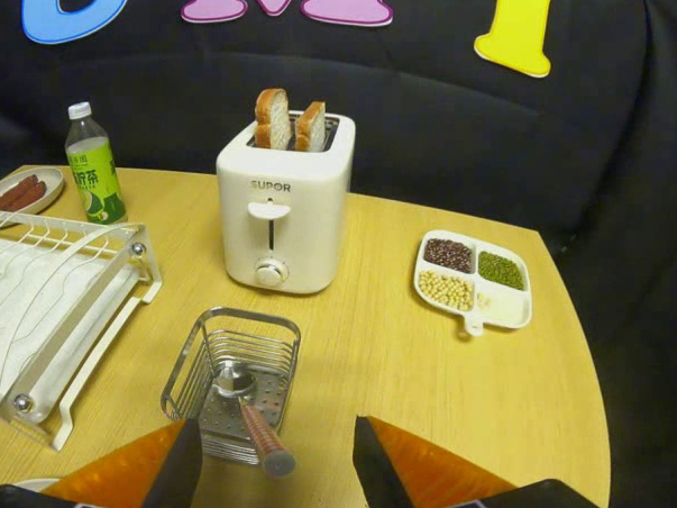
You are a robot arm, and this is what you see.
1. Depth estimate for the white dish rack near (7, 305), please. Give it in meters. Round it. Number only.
0.29
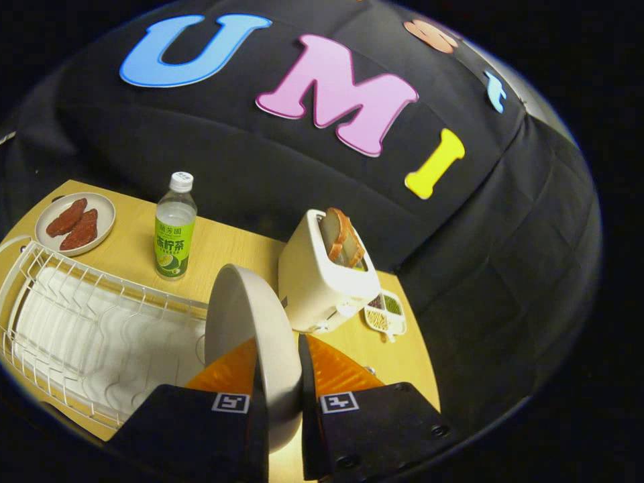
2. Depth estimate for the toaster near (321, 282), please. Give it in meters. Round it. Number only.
0.29
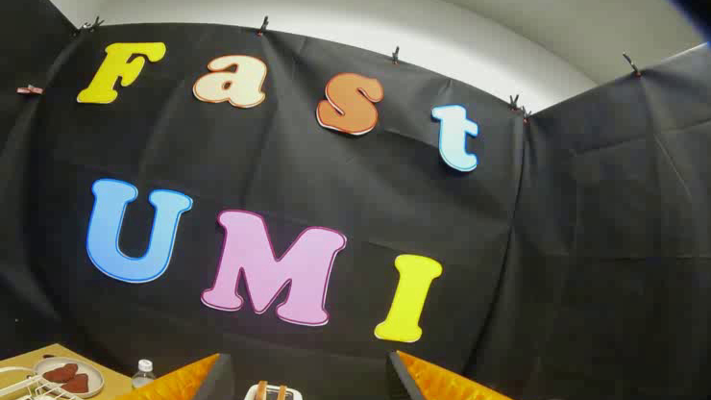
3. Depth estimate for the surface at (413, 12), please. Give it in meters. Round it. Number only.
1.26
